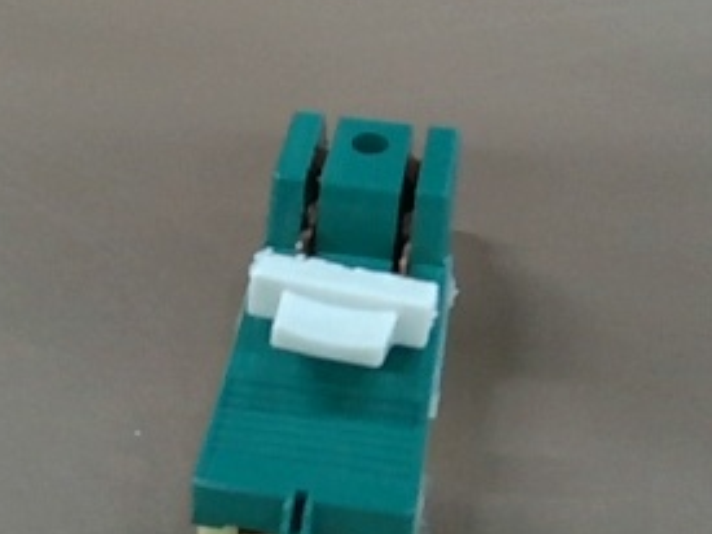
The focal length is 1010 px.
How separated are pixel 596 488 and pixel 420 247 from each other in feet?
0.220

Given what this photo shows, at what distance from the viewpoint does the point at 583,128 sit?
334 mm

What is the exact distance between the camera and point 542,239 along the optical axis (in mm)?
290

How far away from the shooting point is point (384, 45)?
0.368m

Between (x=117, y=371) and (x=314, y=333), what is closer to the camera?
(x=314, y=333)

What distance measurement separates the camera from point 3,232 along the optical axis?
0.931ft

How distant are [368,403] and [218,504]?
0.036 m

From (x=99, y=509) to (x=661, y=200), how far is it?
0.617 feet

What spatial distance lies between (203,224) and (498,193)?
0.290 feet

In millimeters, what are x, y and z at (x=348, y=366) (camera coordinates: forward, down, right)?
(207, 21, -2)

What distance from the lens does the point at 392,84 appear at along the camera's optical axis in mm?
349

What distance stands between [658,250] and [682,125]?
6.7 cm

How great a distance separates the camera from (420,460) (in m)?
0.192

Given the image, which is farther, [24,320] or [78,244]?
[78,244]

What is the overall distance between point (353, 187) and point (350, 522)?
0.077 m

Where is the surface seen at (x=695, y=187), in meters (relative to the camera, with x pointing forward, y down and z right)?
(0.311, -0.024, 0.103)

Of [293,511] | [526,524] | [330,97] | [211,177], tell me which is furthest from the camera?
[330,97]

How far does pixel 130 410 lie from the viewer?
0.236 metres

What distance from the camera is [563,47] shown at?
37.1 centimetres

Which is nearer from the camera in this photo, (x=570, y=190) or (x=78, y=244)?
(x=78, y=244)

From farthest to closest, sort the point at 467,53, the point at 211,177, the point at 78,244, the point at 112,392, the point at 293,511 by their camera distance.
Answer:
1. the point at 467,53
2. the point at 211,177
3. the point at 78,244
4. the point at 112,392
5. the point at 293,511

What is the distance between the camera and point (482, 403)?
0.794ft

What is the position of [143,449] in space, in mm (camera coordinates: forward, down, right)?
(228, 42, -49)
